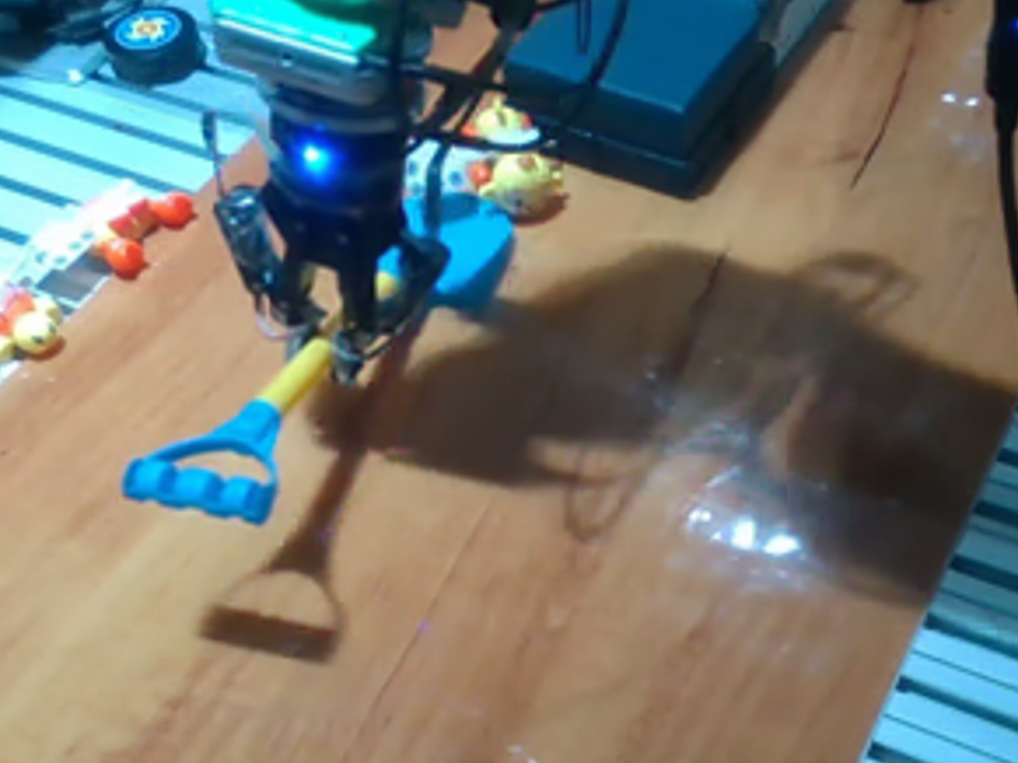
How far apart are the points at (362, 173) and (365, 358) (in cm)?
13.5
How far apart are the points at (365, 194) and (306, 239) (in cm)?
5.6
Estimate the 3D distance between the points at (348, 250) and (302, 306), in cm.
6.6
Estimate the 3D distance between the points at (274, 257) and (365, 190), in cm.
10.8
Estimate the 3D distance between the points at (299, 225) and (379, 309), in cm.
6.8
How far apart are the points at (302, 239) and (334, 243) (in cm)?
1.9
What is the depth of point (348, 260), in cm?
89.7
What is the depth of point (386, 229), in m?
0.886
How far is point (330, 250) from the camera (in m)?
0.904
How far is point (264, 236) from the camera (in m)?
0.930
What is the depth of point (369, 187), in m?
0.860
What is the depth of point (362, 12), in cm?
80.5
